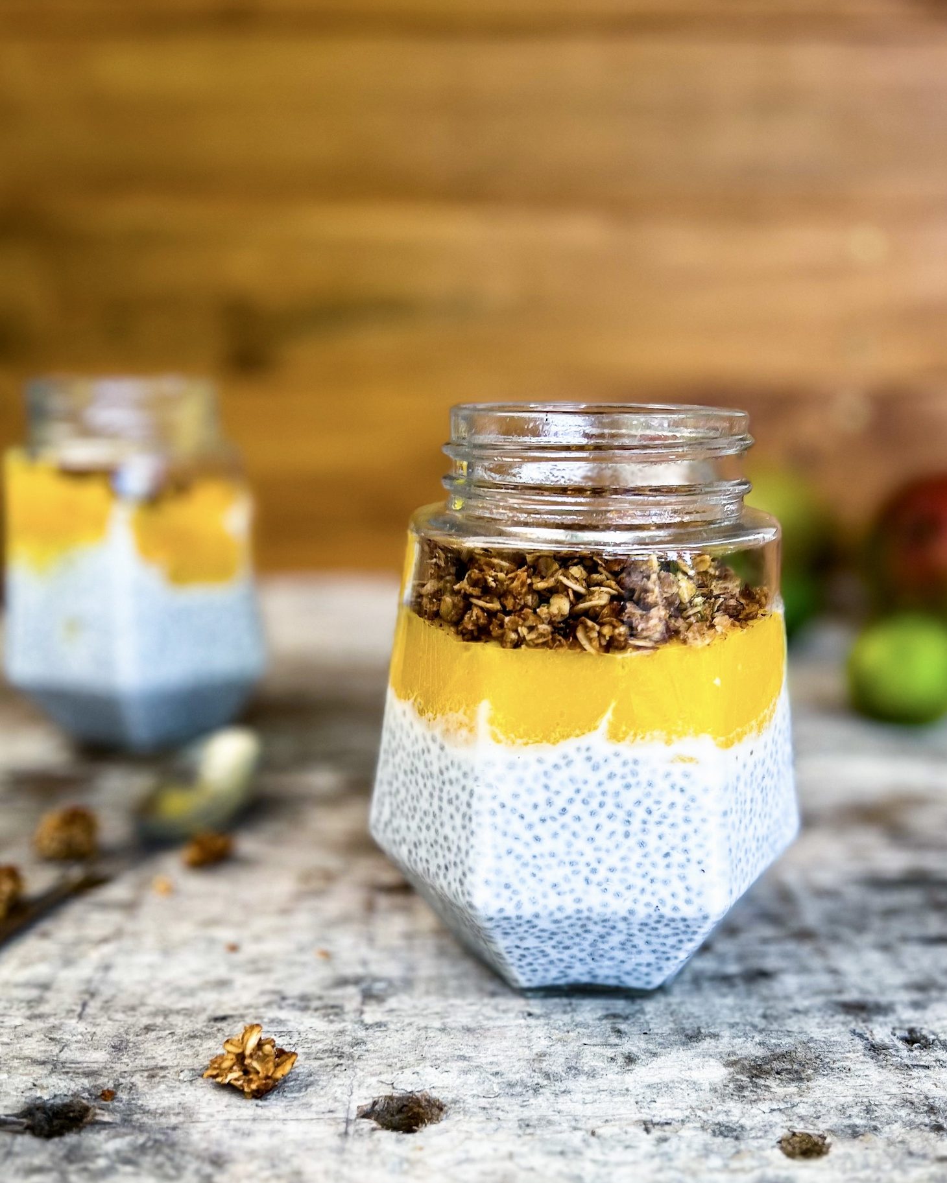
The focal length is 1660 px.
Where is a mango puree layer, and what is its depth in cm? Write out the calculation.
Pixel: (593, 685)
Opposite edges: (391, 682), (781, 689)
Span in pixels = sqrt((781 - 391)^2 + (689 - 682)^2) = 390 px
Physical span ≈ 7.3 cm
Depth = focal length * physical span / span in pixels = 1660 * 7.3 / 390 = 31.1 cm
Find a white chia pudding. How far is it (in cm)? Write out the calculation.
Pixel: (581, 844)
Opposite edges: (375, 837), (787, 844)
Span in pixels = sqrt((787 - 375)^2 + (844 - 837)^2) = 412 px
Physical span ≈ 7.8 cm
Depth = focal length * physical span / span in pixels = 1660 * 7.8 / 412 = 31.4 cm
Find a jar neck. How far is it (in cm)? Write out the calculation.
Pixel: (595, 465)
Opposite edges: (451, 463), (740, 465)
Span in pixels = sqrt((740 - 451)^2 + (465 - 463)^2) = 289 px
Physical span ≈ 5.6 cm
Depth = focal length * physical span / span in pixels = 1660 * 5.6 / 289 = 32.2 cm
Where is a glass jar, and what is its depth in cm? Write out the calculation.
Pixel: (588, 692)
Opposite edges: (575, 981), (602, 408)
Span in pixels = sqrt((602 - 575)^2 + (981 - 408)^2) = 574 px
Physical span ≈ 10.9 cm
Depth = focal length * physical span / span in pixels = 1660 * 10.9 / 574 = 31.5 cm
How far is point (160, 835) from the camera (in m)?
0.410
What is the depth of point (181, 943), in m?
0.355
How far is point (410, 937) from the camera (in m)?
0.358
